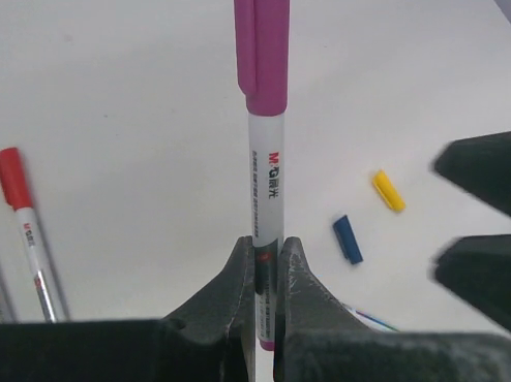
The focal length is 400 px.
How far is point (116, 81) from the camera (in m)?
0.31
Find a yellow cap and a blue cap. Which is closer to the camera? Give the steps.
Yellow cap: pixel (383, 183), depth ≈ 37.3 cm
Blue cap: pixel (341, 226), depth ≈ 33.9 cm
Compare the depths: 33.9 < 37.3
Closer to the camera: blue cap
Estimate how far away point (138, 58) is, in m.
0.33
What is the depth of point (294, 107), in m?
0.37
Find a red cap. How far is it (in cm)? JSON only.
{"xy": [7, 162], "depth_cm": 25.3}
